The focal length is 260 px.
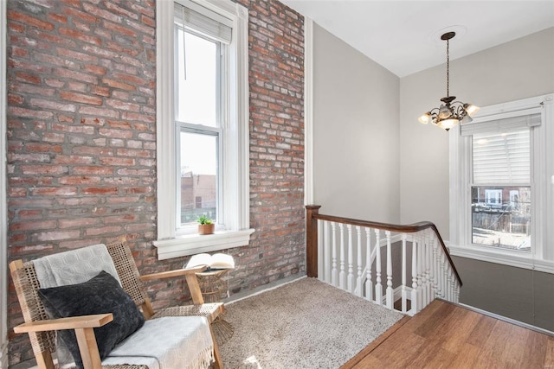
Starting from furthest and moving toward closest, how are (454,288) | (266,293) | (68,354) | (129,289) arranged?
1. (454,288)
2. (266,293)
3. (129,289)
4. (68,354)

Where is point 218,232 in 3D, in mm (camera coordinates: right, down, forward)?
(-536, 436, 2408)

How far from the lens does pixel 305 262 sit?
3096 millimetres

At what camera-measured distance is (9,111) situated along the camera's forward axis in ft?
4.95

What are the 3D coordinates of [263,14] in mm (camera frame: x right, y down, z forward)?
(-139, -1761, 2713)

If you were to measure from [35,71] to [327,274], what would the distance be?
9.72 ft

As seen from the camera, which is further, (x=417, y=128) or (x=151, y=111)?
(x=417, y=128)

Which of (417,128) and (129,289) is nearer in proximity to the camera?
(129,289)

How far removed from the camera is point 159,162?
201cm

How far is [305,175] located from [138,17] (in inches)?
82.6

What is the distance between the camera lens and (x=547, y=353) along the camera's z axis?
1751 mm

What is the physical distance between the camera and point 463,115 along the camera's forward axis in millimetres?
2936

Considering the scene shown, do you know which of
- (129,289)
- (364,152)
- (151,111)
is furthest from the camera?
(364,152)

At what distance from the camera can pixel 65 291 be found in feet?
4.14

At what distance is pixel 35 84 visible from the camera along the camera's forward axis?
1582 millimetres

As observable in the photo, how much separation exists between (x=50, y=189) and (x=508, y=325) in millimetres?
3434

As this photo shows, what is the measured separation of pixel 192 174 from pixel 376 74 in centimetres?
341

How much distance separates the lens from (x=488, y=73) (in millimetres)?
3705

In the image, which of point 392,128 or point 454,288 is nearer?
point 454,288

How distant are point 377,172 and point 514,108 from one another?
6.14ft

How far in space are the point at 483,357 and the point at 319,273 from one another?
155 centimetres

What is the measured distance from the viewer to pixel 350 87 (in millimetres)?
3693

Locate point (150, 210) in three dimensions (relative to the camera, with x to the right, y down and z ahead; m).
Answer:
(-0.96, 0.20, 1.99)
